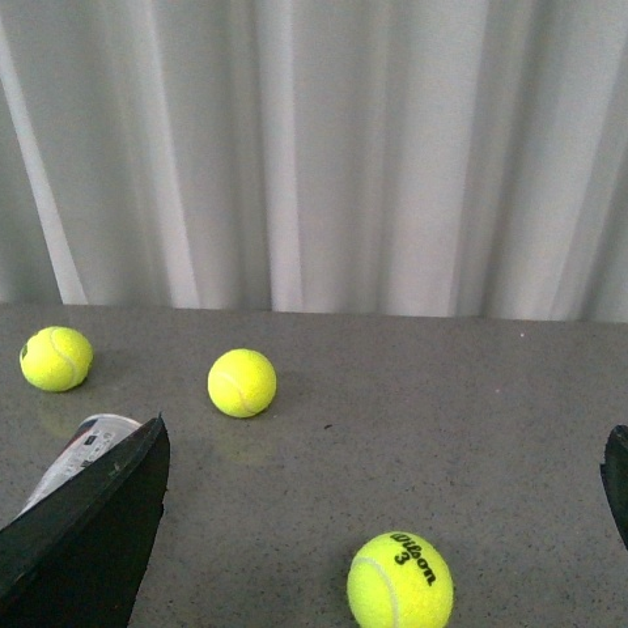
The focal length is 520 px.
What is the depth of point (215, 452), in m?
0.480
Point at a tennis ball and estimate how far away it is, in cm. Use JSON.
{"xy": [399, 581], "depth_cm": 31.3}
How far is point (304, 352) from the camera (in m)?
0.623
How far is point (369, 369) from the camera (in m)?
0.597
